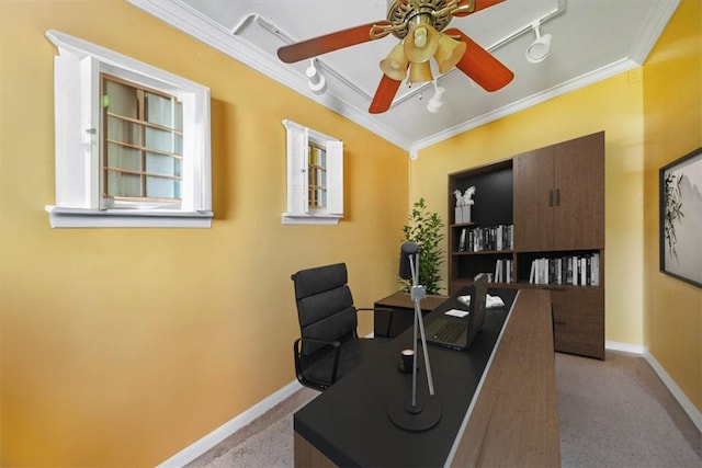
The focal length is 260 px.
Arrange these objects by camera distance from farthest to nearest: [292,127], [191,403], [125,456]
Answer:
[292,127]
[191,403]
[125,456]

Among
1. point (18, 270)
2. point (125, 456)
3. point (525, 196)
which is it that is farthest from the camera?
point (525, 196)

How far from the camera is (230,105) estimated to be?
181 centimetres

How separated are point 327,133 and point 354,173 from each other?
595mm

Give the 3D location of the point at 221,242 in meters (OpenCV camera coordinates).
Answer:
(-0.88, 0.06, 1.74)

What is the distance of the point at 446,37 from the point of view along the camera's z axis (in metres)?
1.02

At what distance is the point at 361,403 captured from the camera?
755 mm

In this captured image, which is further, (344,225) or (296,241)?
(344,225)

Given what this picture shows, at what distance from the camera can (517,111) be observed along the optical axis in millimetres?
3152

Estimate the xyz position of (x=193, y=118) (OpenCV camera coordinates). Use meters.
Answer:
(-0.96, -0.70, 1.58)

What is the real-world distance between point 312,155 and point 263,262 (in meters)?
1.17

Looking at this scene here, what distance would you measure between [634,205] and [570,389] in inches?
74.4

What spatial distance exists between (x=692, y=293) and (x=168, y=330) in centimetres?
327

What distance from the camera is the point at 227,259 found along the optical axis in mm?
1774

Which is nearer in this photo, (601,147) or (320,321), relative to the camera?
(320,321)

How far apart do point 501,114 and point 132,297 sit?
159 inches

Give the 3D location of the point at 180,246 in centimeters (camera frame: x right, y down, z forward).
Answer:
(-102, 7, 154)

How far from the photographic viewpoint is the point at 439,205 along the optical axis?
3875mm

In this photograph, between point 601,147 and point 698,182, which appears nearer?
point 698,182

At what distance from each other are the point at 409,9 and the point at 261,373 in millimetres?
2342

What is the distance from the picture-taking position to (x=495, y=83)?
1405mm

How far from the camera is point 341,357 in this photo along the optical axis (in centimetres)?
163

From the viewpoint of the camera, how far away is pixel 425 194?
403 cm
